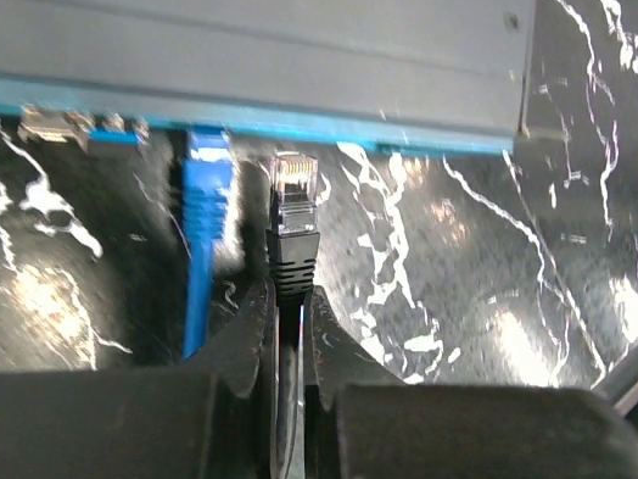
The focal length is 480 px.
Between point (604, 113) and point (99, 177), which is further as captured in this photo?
point (604, 113)

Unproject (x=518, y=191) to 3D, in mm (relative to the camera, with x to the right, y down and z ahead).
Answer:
(80, -19, 192)

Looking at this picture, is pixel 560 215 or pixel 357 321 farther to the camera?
pixel 560 215

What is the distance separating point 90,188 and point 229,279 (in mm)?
50

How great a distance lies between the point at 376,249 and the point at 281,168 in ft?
0.19

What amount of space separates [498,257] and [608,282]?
0.210 feet

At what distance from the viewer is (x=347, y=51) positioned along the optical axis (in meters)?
0.11

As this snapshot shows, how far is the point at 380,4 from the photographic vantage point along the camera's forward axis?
0.378 ft

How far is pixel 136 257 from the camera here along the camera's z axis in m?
0.14

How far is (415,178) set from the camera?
0.572 feet

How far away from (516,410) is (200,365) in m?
0.06

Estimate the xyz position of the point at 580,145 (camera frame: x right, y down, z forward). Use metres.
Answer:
(0.109, -0.039, 0.201)

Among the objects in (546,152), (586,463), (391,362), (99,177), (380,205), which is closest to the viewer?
(586,463)

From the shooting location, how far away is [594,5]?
0.641 ft

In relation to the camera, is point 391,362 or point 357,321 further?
point 357,321

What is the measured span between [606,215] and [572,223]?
2.0 centimetres

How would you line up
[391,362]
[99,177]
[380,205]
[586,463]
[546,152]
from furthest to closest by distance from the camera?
[546,152] → [380,205] → [99,177] → [391,362] → [586,463]

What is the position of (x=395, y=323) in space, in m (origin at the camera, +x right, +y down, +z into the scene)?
(0.028, 0.031, 0.179)

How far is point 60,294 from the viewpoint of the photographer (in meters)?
0.14

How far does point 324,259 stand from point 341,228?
12 mm

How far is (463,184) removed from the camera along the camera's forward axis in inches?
7.17

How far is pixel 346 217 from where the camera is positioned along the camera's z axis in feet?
0.55

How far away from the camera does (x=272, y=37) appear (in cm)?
10.7
